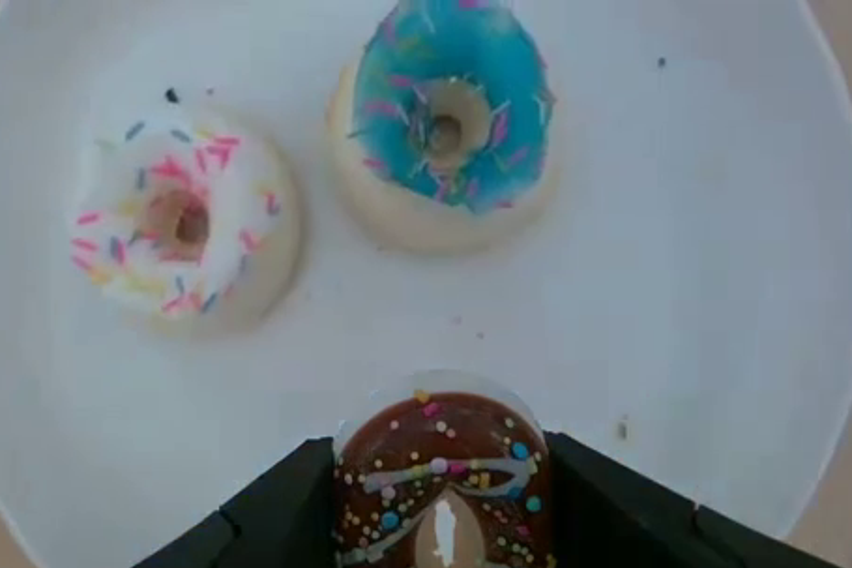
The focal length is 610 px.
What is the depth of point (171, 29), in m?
0.14
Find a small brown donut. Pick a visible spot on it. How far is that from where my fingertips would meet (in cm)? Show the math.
Where the fingertips would meet: pixel (429, 450), depth ≈ 11.0 cm
Small brown donut: pixel (446, 456), depth ≈ 8.6 cm
Ahead = object depth - fingertip depth = 8.6 - 11.0 = -2.4 cm
Right of the fingertips ≈ 0.0 cm
Down from the fingertips ≈ -0.3 cm
Straight-line distance = sqrt(ahead^2 + right^2 + down^2) = sqrt((-2.4)^2 + 0.0^2 + (-0.3)^2) = 2.4 cm
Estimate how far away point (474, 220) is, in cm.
12.3
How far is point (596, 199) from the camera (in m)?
0.14
